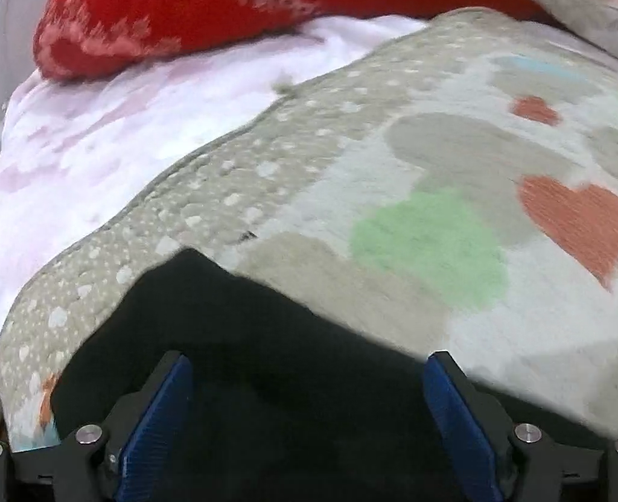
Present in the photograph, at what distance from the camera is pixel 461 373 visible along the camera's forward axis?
3.80 inches

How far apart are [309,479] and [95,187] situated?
340 millimetres

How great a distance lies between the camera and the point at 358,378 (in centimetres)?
13.6

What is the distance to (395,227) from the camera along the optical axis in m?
0.222

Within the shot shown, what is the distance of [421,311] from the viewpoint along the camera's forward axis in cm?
18.3

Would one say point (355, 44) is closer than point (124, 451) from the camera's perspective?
No

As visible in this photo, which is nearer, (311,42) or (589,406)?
(589,406)

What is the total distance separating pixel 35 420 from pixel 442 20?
58.3 centimetres

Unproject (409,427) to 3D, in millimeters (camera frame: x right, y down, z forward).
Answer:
(38, 66, 124)

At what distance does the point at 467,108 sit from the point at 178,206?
0.253 metres

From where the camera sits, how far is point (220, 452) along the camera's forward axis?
12.9cm

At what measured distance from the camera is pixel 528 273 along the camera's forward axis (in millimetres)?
182

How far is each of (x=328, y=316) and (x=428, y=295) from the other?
5.4 cm

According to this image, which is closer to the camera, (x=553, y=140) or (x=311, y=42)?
(x=553, y=140)

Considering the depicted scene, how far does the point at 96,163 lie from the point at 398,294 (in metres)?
0.363

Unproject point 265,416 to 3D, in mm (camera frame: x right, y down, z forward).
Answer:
(-17, 65, 136)

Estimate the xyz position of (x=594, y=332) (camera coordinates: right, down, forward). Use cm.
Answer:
(15.0, 4.1, 14.9)

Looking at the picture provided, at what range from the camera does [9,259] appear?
26.2 centimetres

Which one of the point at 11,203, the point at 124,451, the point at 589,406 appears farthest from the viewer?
the point at 11,203

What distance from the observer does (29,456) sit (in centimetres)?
6.0

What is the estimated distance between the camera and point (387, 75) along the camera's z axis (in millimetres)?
333

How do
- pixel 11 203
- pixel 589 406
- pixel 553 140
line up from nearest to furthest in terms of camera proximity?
1. pixel 589 406
2. pixel 553 140
3. pixel 11 203

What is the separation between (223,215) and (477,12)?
1.484 feet
